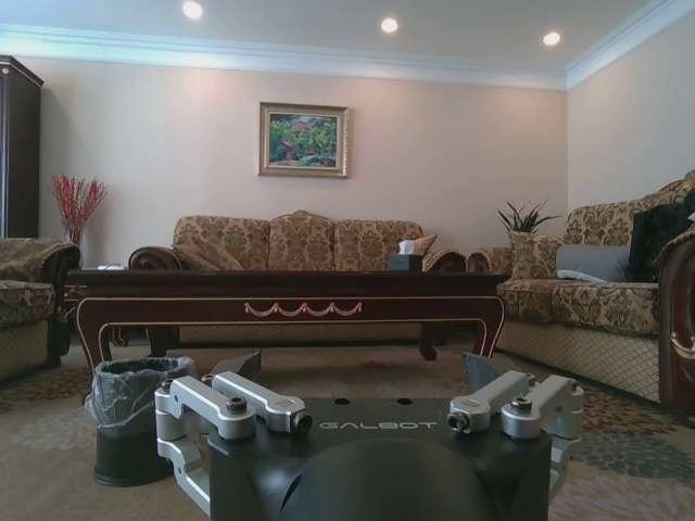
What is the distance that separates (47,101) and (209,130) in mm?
1325

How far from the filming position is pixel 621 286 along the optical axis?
1.65 metres

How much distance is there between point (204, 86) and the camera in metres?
3.69

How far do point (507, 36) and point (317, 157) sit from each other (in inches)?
75.71

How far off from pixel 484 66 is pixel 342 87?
4.581 ft

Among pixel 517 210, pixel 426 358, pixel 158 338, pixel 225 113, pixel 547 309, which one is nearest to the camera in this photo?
pixel 547 309

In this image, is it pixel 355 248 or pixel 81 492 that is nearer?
pixel 81 492

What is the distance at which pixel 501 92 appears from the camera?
405.7 centimetres

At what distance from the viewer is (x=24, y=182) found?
326.7cm

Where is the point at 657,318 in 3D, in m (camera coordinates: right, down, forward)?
(1.121, 0.197, 1.497)

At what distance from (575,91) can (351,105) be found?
2173 millimetres

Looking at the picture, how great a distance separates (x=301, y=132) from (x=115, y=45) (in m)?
1.73

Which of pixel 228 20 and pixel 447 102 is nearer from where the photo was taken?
pixel 228 20

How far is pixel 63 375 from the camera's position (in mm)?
2039

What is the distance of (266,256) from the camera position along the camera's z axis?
11.231ft

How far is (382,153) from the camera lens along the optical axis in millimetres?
3881

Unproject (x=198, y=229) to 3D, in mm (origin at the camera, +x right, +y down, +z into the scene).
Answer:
(-1139, -267, 3363)

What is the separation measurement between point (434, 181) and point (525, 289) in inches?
75.61

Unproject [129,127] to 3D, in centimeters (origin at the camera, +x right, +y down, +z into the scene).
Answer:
(-180.7, -115.7, 359.5)

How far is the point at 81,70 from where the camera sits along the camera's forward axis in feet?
11.66

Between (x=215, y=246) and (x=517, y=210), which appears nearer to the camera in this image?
(x=215, y=246)

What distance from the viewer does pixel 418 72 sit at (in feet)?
12.94

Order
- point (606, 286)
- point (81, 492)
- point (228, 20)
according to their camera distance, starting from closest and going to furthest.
point (81, 492) → point (606, 286) → point (228, 20)
